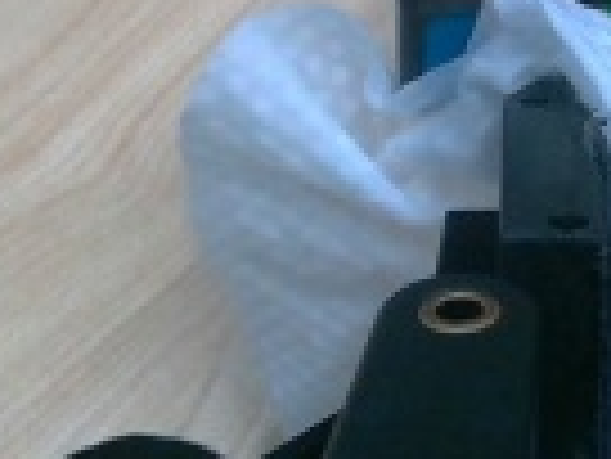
the depth at the spot at pixel (92,339)? Round it. -> roughly 19 cm
How far apart, point to point, are the spot at pixel (330,60) and the spot at pixel (137,15)? Round it. -> roughly 10 cm
Estimate the true distance between the spot at pixel (599,137) and the spot at pixel (307,159). Round it. -> roughly 5 cm
